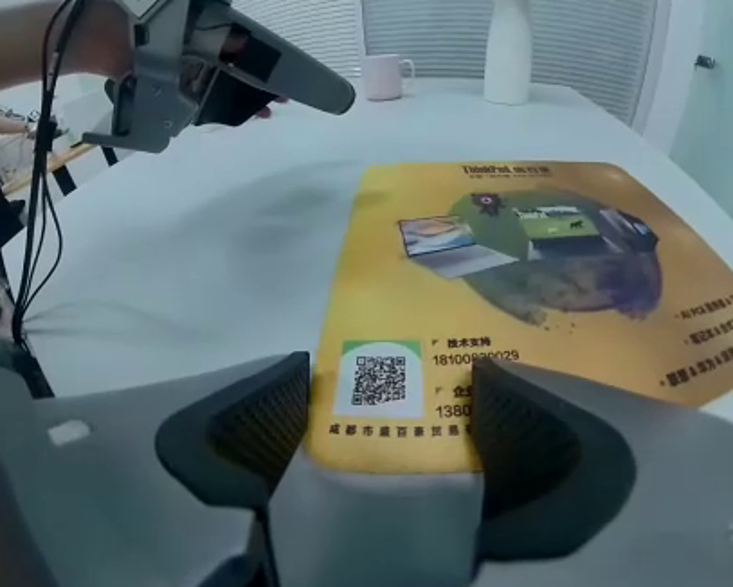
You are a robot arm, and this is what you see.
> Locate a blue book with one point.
no blue book in this image
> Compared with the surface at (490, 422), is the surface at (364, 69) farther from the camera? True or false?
true
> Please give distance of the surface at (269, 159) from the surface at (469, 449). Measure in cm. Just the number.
35.0
